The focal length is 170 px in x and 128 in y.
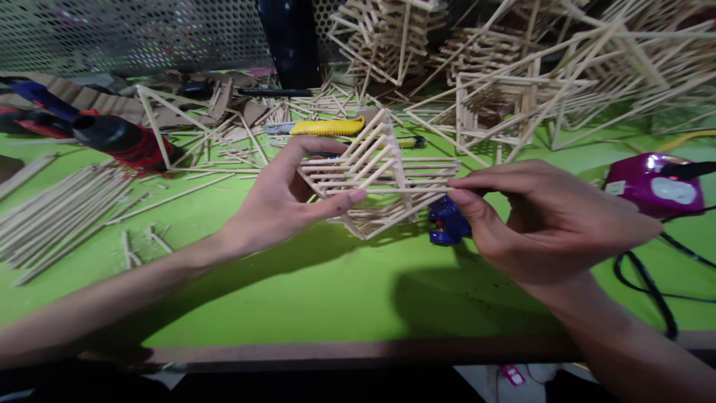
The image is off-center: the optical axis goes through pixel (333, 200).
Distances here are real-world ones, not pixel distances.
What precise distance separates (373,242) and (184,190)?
300 mm

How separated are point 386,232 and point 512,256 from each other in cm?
12.4

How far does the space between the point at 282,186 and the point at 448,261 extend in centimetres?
22.3

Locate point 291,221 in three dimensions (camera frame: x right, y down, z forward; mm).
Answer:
(-28, 19, 118)

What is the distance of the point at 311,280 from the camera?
0.688 ft

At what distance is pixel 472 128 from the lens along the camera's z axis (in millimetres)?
270

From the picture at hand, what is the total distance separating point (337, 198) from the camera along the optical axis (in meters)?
0.12

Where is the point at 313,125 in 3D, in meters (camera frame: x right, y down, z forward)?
(-0.033, -0.162, 0.288)

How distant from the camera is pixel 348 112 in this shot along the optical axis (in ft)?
1.02

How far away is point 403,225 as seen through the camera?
0.23 metres

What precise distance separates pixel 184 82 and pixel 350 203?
47.4cm

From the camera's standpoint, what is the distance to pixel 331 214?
11.6cm

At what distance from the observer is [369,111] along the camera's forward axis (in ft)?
0.95

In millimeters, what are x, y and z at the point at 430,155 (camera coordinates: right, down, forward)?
(152, -92, 274)

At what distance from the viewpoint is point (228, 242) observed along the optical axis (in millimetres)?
121

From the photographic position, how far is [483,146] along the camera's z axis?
10.81 inches

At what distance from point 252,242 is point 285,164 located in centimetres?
7.6
